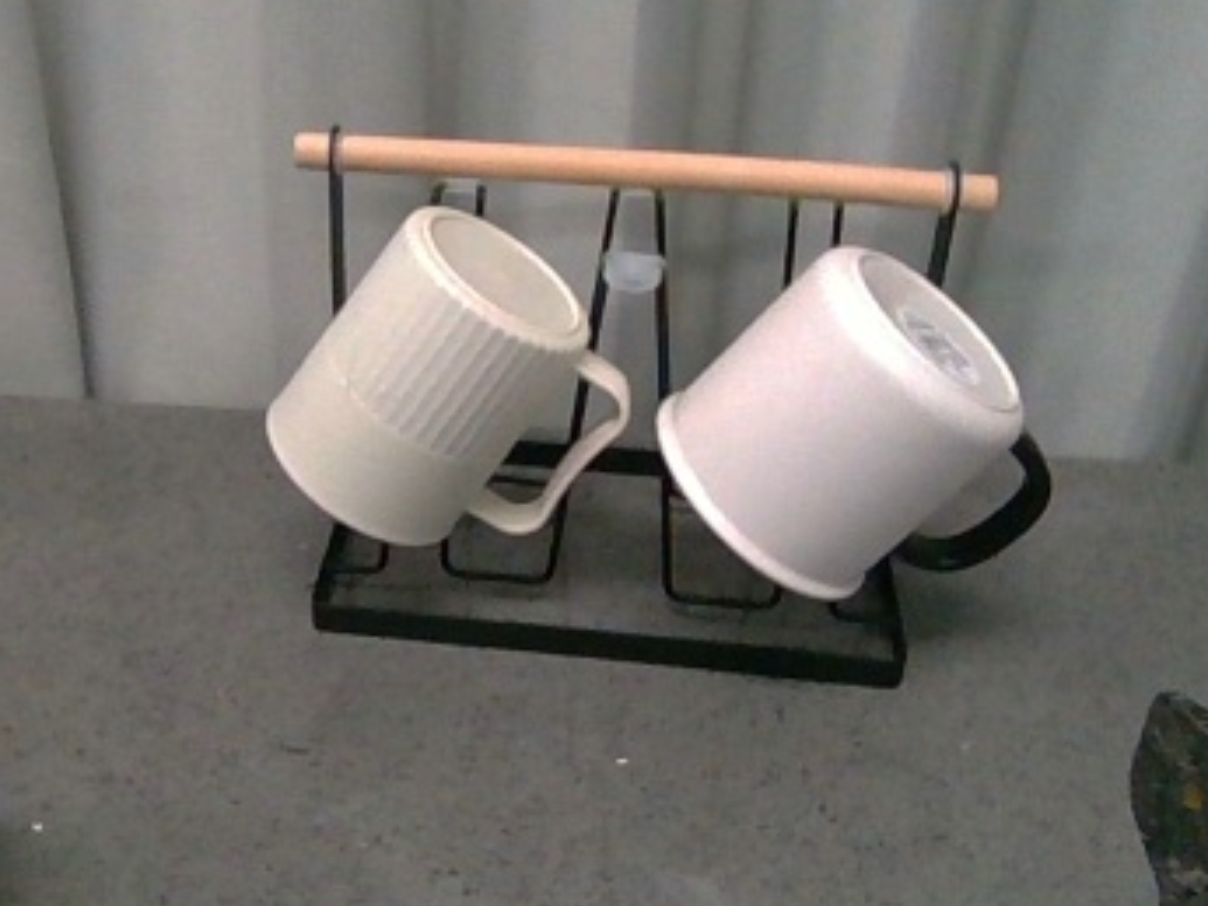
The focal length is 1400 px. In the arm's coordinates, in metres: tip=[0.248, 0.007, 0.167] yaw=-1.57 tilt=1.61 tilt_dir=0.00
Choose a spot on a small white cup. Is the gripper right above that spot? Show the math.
Small white cup: at (460, 337)
Where the gripper would land: below the picture
Gap right in the picture ≈ 0.001 m
Gap up in the picture ≈ 0.336 m
Picture right, in the arm's axes = (cos(yaw), sin(yaw)) = (cos(-1.57), sin(-1.57)) = (0.001, -1.000)
Picture up, in the arm's axes = (-sin(yaw), cos(yaw)) = (1.000, 0.001)
Move = gap right * picture right + gap up * picture up = 0.001 * (0.001, -1.000) + 0.336 * (1.000, 0.001) = (0.336, -0.001) m
Goal = tip + move = (0.248, 0.007) + (0.336, -0.001) = (0.584, 0.006) m
Length of the move = sqrt(0.336^2 + (-0.001)^2) = 0.336 m
Lined up (within 0.02 m)? 0.336 >= 0.02, so no
